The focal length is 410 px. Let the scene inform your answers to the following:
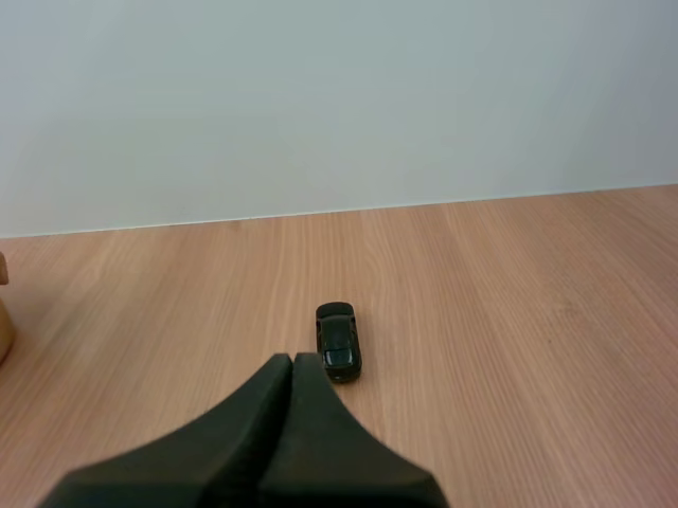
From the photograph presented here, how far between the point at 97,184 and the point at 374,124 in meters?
0.280

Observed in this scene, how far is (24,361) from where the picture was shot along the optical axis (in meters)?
0.295

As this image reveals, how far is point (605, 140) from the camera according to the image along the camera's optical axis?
39.8cm

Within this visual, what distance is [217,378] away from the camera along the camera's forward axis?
0.881 feet

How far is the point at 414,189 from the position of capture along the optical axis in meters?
0.422

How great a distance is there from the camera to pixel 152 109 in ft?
1.203

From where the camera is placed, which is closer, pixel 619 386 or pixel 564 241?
pixel 619 386

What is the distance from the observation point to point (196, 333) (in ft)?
0.998

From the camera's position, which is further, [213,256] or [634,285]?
[213,256]

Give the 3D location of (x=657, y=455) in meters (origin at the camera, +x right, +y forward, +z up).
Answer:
(0.161, 0.208, -0.101)

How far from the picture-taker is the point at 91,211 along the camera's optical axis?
0.425 metres

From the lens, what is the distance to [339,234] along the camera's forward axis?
1.306 feet

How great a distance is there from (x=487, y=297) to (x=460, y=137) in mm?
168

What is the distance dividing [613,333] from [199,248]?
0.349 m

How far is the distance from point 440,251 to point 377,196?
9.8 cm

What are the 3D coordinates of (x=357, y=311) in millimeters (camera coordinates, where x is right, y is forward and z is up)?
(12, 310, -40)

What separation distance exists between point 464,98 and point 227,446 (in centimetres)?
37.9

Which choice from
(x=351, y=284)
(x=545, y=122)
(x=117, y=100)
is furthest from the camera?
(x=545, y=122)

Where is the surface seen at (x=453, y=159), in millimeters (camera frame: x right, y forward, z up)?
(111, 405, 98)

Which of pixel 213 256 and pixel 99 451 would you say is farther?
pixel 213 256

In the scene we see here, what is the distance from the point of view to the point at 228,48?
0.340m

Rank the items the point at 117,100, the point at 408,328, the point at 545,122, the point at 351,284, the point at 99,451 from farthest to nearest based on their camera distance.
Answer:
1. the point at 545,122
2. the point at 117,100
3. the point at 351,284
4. the point at 408,328
5. the point at 99,451

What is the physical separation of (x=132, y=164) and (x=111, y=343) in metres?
0.183
